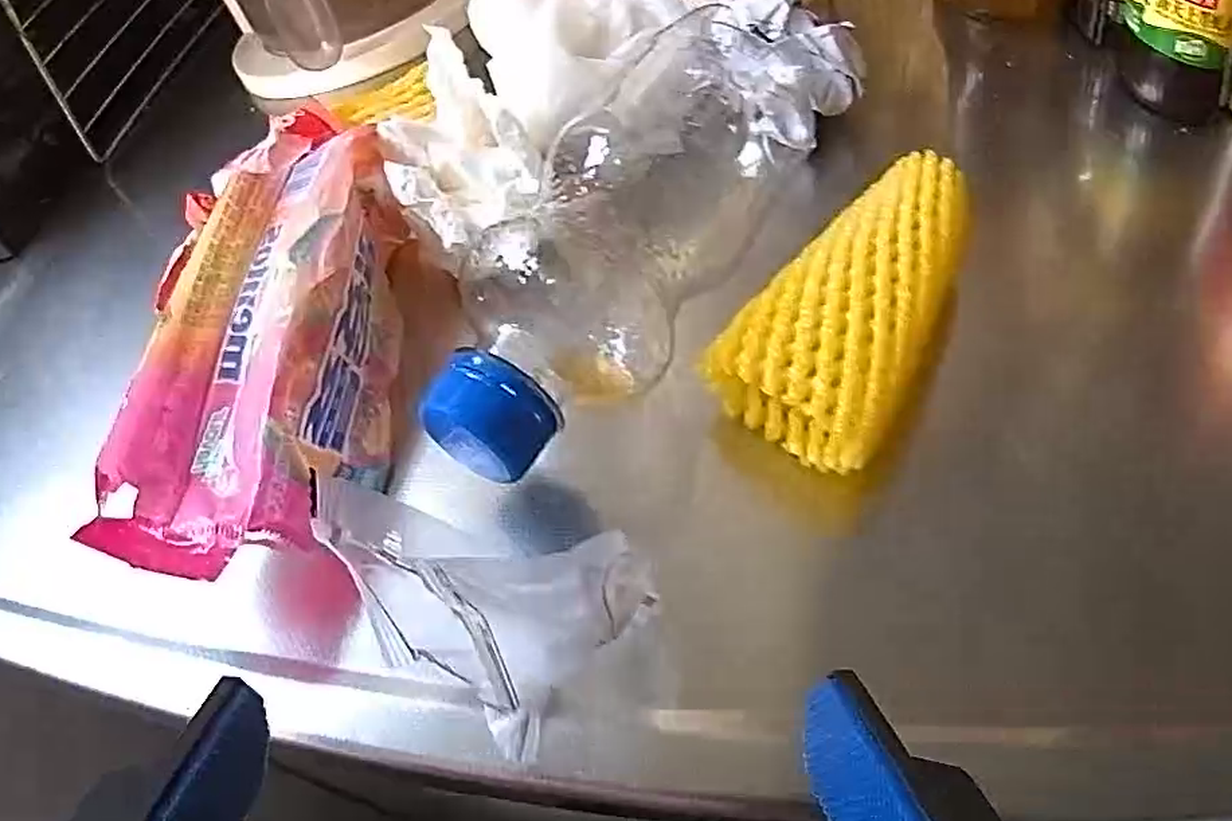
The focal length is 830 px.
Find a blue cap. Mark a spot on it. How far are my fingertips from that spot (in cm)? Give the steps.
Where the fingertips would meet: pixel (535, 702), depth ≈ 12.9 cm
Blue cap: pixel (481, 407), depth ≈ 18.6 cm
Forward = object depth - fingertip depth = 18.6 - 12.9 = 5.7 cm
Right of the fingertips ≈ -1.2 cm
Down from the fingertips ≈ -5.1 cm
Distance = √(forward² + right² + down²) = √(5.7² + (-1.2)² + (-5.1)²) = 7.7 cm
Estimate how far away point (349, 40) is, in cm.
35.1
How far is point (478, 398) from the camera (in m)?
0.187
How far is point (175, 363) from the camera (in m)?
0.216
